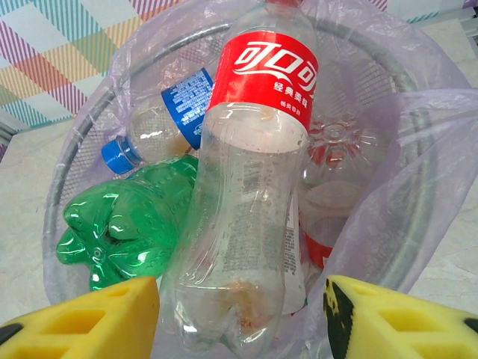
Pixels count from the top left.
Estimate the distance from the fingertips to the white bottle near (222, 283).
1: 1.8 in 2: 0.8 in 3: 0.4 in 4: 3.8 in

1: 1.8 in

